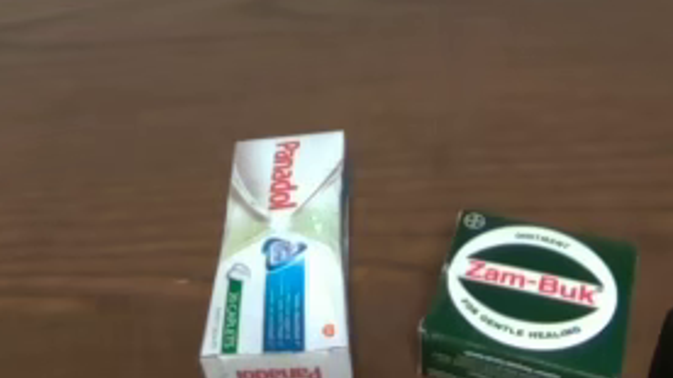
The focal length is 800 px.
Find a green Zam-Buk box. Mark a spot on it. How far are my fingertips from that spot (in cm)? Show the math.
Where the fingertips would meet: pixel (247, 353), depth ≈ 9.5 cm
Green Zam-Buk box: pixel (530, 306), depth ≈ 26.4 cm
Ahead = object depth - fingertip depth = 26.4 - 9.5 = 16.9 cm
Right of the fingertips ≈ 9.3 cm
Down from the fingertips ≈ 4.4 cm
Straight-line distance = √(ahead² + right² + down²) = √(16.9² + 9.3² + 4.4²) = 19.8 cm
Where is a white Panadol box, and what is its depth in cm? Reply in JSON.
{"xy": [276, 337], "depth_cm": 26.8}
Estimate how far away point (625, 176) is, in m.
0.345
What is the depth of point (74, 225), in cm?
37.1
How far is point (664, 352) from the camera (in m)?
0.092
